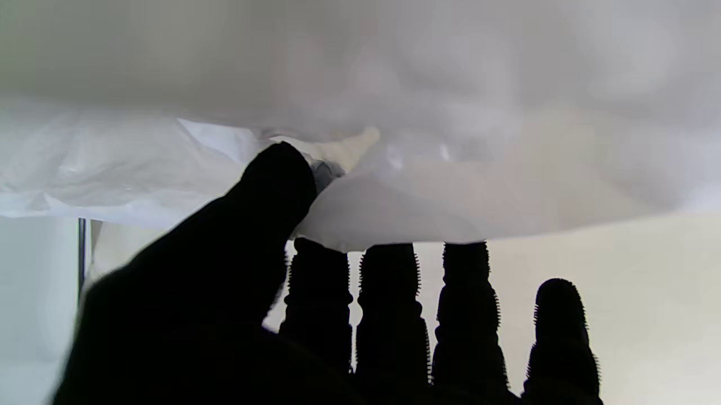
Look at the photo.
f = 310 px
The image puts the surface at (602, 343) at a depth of 27.3cm.
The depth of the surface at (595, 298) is 27.7cm.
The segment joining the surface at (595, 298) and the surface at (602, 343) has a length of 4.0cm.
